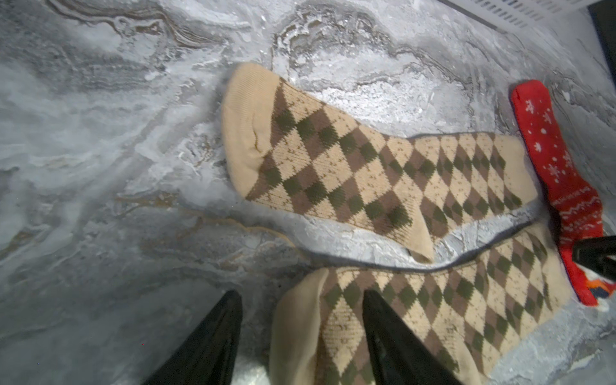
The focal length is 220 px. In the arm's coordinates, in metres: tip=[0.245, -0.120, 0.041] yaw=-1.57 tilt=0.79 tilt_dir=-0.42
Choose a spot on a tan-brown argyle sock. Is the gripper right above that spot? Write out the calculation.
Tan-brown argyle sock: at (309, 162)
Spot straight below the gripper: (282, 289)
Gap right in the picture ≈ 0.015 m
Gap up in the picture ≈ 0.073 m
Picture right, in the arm's axes = (cos(yaw), sin(yaw)) = (cos(-1.57), sin(-1.57)) = (0.001, -1.000)
Picture up, in the arm's axes = (-sin(yaw), cos(yaw)) = (1.000, 0.001)
Move = gap right * picture right + gap up * picture up = 0.015 * (0.001, -1.000) + 0.073 * (1.000, 0.001) = (0.073, -0.015) m
New position = tip + move = (0.245, -0.120) + (0.073, -0.015) = (0.318, -0.135) m
Length of the move = sqrt(0.073^2 + (-0.015)^2) = 0.075 m
Lined up (within 0.02 m)? 0.075 >= 0.02, so no
